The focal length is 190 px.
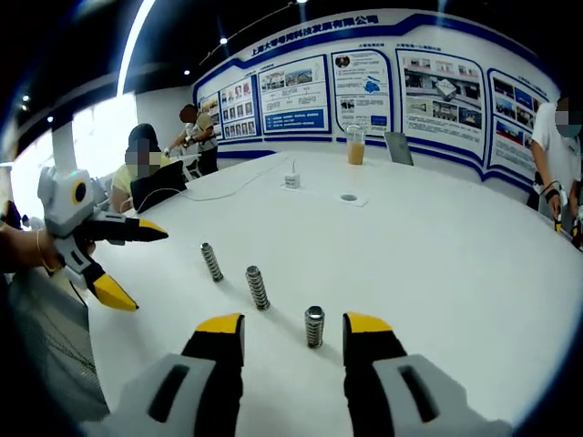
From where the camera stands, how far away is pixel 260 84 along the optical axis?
232.7cm

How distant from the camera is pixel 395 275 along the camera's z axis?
0.226 metres

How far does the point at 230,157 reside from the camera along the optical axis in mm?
3614

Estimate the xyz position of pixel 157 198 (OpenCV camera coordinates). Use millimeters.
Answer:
(-502, -97, 563)

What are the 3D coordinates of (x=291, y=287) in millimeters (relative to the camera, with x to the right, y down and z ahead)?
(-5, 76, 228)

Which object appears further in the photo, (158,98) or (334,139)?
(158,98)

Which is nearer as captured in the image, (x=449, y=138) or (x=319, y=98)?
(x=449, y=138)

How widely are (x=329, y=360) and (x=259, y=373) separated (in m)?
0.065

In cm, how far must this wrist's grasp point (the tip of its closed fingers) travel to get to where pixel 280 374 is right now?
7.3

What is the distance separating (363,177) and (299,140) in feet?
6.950

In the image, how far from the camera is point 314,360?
0.472 feet

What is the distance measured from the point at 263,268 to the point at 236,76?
141.76 inches

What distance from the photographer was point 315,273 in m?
0.246

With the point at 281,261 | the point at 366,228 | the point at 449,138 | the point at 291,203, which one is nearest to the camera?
the point at 281,261

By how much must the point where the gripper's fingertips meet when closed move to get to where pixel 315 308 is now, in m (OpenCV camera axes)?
(0.012, 0.001, 0.009)

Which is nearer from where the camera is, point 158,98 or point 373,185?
point 373,185

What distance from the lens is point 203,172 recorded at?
2229mm

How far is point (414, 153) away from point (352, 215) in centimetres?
183.1

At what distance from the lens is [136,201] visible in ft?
1.602

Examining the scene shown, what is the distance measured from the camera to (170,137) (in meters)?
3.517

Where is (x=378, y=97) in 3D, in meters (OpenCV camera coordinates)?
(0.881, -1.347, 1.554)

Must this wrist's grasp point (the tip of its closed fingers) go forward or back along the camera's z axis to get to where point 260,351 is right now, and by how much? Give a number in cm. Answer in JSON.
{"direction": "forward", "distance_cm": 2.8}

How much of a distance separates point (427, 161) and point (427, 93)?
73.7 cm

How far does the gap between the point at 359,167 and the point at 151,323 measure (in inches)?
31.51

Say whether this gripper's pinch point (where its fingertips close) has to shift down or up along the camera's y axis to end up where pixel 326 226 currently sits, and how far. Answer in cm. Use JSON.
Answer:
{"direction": "up", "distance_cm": 6.0}

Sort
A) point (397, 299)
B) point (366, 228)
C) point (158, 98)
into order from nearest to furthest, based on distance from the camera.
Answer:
1. point (397, 299)
2. point (366, 228)
3. point (158, 98)

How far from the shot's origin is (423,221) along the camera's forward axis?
0.338 meters
